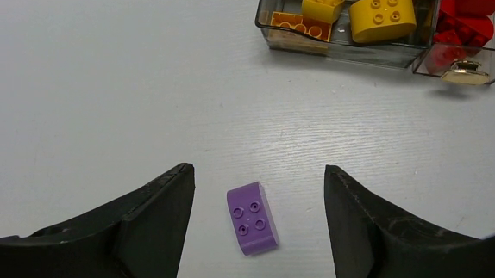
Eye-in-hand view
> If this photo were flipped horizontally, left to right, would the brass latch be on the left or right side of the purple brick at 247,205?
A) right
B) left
B)
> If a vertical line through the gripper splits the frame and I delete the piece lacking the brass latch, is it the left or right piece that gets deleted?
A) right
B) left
B)
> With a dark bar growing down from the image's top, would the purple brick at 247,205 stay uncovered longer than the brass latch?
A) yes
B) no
A)
